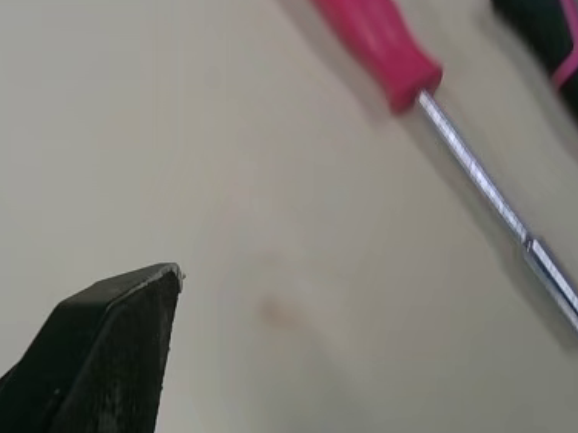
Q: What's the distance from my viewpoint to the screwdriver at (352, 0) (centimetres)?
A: The estimated depth of the screwdriver at (352, 0) from the camera is 18.7 cm.
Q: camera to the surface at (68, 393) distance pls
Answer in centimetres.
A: From the lens, the surface at (68, 393) is about 6.3 cm away.
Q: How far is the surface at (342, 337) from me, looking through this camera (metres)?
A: From the viewpoint of this photo, the surface at (342, 337) is 0.179 m away.
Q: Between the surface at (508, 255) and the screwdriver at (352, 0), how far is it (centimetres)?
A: Measured point to point, the screwdriver at (352, 0) and the surface at (508, 255) are 9.1 cm apart.
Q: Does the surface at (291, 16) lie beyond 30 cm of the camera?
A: No
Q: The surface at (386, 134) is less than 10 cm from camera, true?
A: No
